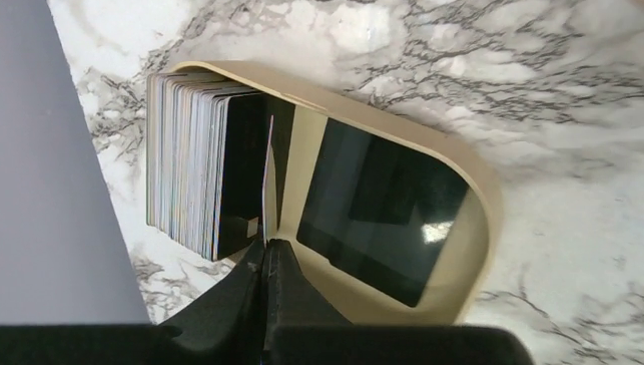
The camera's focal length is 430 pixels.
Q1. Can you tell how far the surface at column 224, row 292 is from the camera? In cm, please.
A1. The camera is 9.5 centimeters from the surface at column 224, row 292.

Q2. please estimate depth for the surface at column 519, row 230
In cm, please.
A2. The camera is 20.3 centimeters from the surface at column 519, row 230.

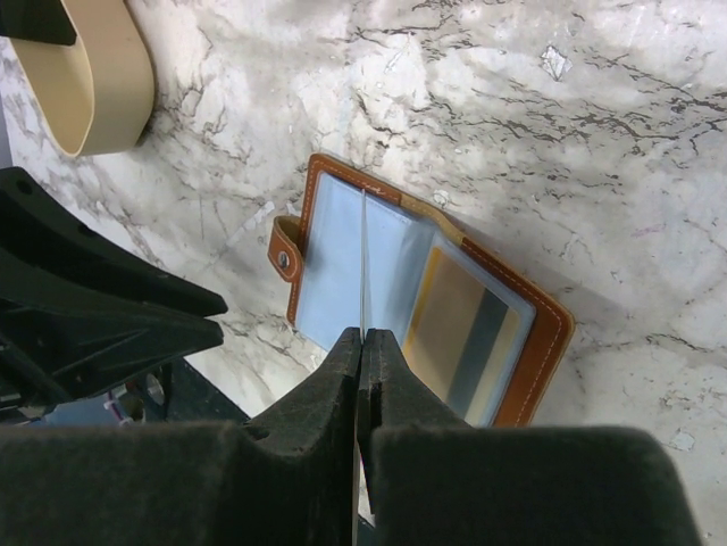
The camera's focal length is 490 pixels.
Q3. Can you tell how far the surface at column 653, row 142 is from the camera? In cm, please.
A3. The camera is 15.2 centimeters from the surface at column 653, row 142.

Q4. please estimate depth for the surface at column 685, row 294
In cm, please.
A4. The camera is 15.6 centimeters from the surface at column 685, row 294.

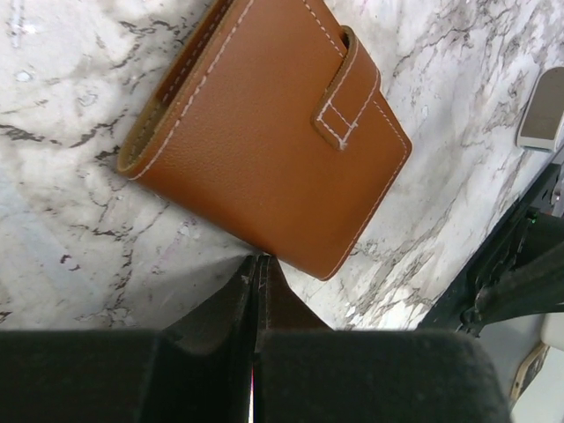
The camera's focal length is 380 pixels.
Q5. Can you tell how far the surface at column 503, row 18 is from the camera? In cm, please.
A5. The camera is 24.3 centimeters from the surface at column 503, row 18.

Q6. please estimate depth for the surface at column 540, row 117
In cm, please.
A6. The camera is 30.8 centimeters from the surface at column 540, row 117.

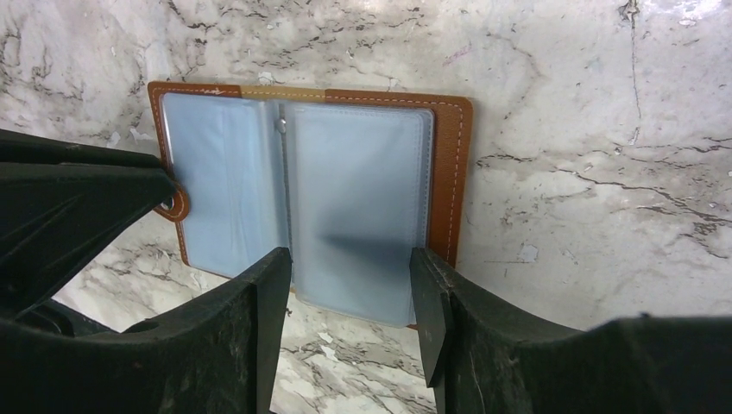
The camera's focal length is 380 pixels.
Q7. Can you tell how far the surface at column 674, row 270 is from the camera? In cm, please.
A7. The camera is 12.3 centimeters from the surface at column 674, row 270.

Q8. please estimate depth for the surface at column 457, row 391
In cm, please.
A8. The camera is 8.1 centimeters from the surface at column 457, row 391.

